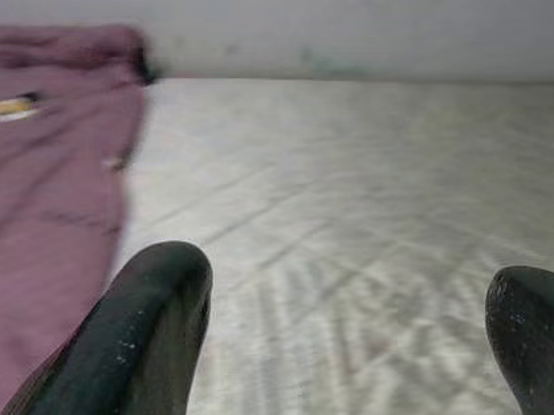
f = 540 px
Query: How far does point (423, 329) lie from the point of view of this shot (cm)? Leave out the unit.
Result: 58.9
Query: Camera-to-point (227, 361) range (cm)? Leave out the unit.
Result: 54.6
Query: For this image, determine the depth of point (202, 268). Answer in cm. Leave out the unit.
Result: 10.0
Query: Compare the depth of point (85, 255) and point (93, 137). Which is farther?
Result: point (93, 137)
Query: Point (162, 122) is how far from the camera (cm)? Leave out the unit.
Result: 106.6
